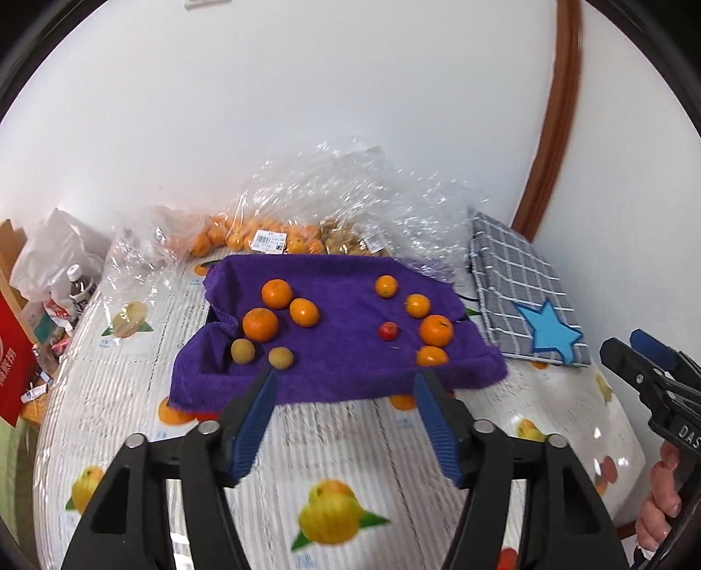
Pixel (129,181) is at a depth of 37.2 cm.
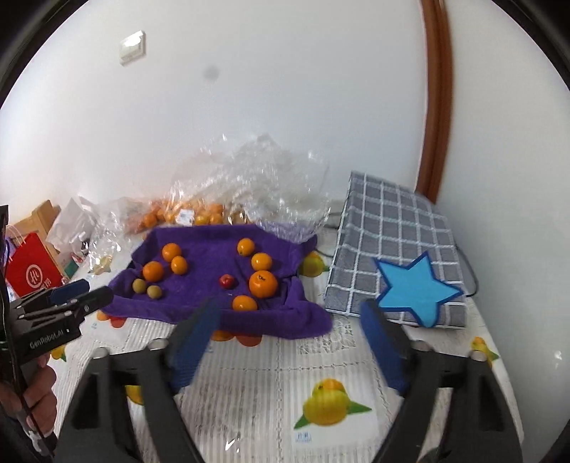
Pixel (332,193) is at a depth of 59.3 cm.
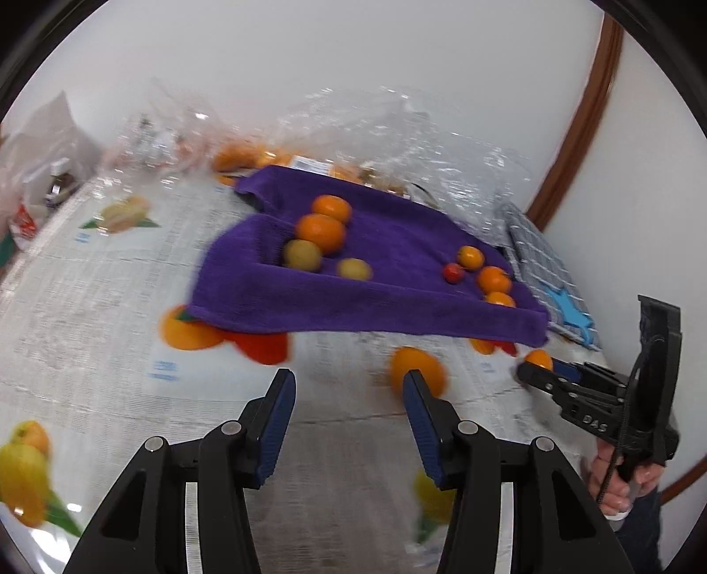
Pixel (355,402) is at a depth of 15.2 cm.
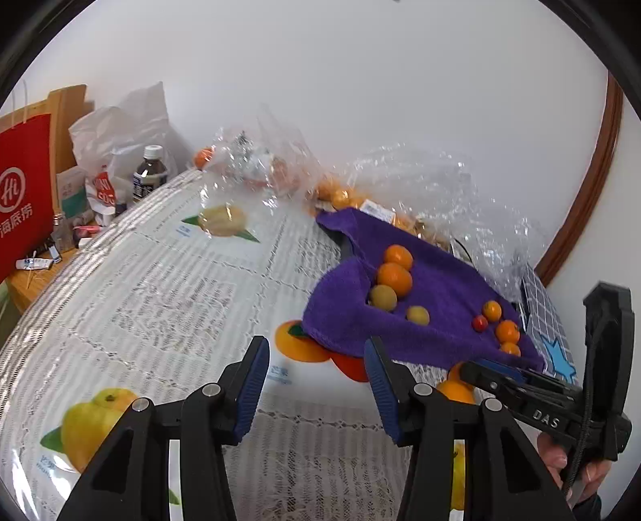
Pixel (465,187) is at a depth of 46.6 cm.
